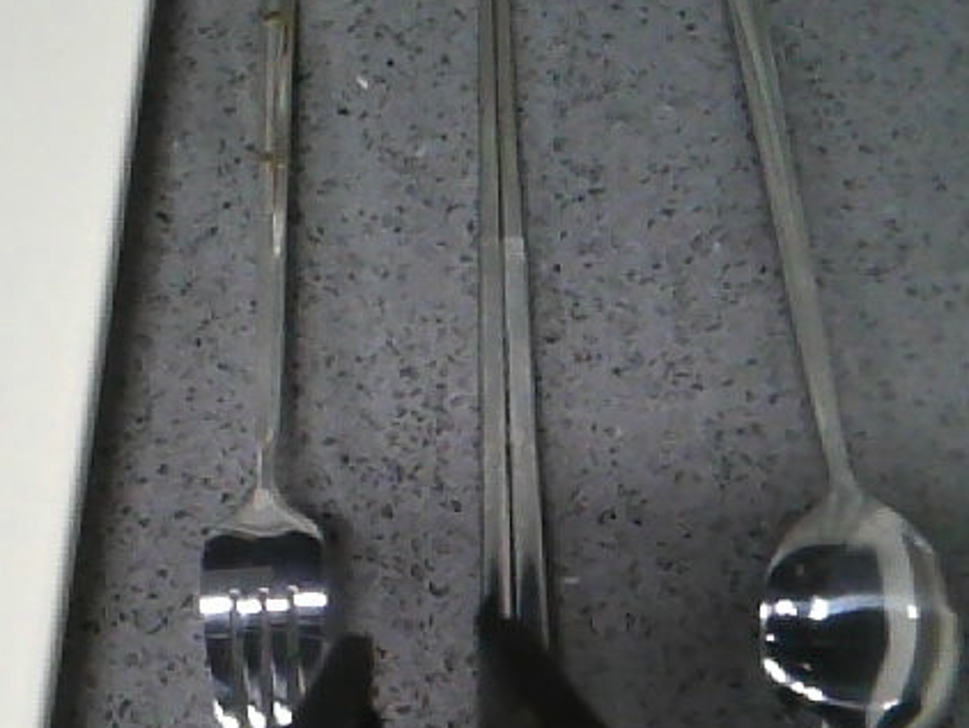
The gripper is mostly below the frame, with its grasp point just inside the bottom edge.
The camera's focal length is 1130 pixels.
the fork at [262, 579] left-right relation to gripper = left
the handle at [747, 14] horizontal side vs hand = right
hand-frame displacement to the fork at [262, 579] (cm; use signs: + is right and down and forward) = (-3.2, +3.7, +9.3)
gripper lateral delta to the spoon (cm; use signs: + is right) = +8.1
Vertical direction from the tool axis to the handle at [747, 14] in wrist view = up
